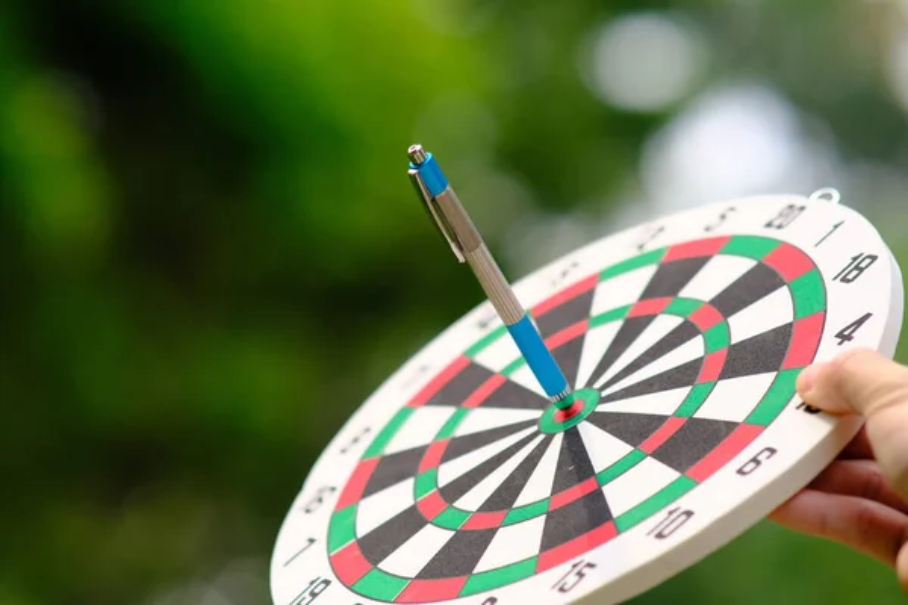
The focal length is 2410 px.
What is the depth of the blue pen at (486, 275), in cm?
105.6
